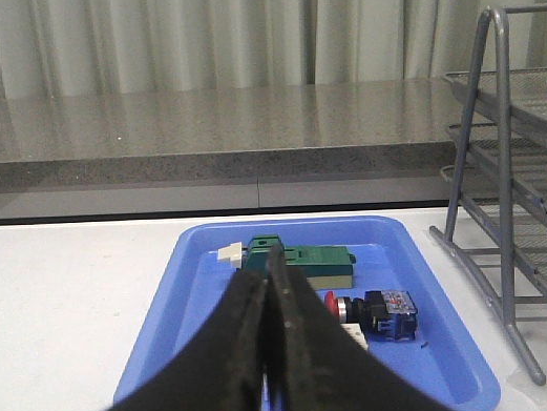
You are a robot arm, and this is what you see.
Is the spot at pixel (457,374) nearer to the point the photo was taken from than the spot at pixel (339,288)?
Yep

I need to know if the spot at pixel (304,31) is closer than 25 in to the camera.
Nope

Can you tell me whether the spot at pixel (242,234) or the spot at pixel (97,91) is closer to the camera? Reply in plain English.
The spot at pixel (242,234) is the nearer one.

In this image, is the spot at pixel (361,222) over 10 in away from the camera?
Yep

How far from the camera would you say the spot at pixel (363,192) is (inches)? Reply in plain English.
Approximately 28.8 in.

